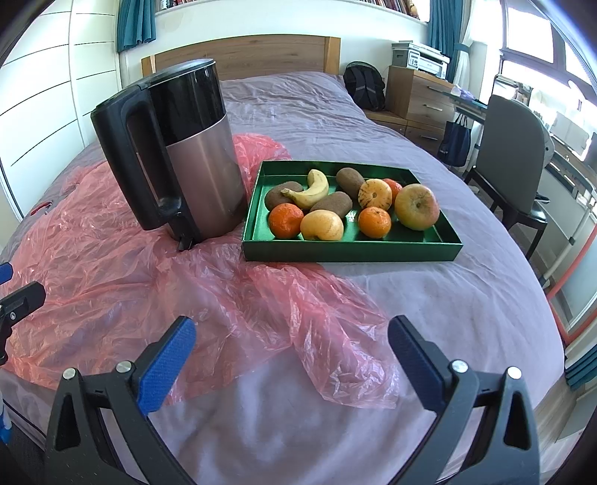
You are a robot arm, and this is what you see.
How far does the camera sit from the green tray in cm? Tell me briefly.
Roughly 25.7 cm.
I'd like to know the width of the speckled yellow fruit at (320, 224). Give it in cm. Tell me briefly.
Around 5.1 cm, I'd say.
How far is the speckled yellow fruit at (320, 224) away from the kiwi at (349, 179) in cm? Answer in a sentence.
That's roughly 14.8 cm.
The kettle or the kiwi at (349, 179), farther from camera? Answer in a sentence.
My answer is the kiwi.
